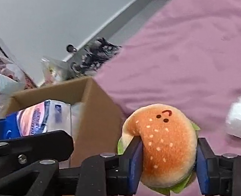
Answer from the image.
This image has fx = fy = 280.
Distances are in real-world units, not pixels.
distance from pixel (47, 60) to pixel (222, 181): 128.8 centimeters.
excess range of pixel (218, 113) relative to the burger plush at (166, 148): 19.4 centimeters.
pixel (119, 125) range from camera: 37.9 centimeters.
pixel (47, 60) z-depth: 130.4 centimeters.
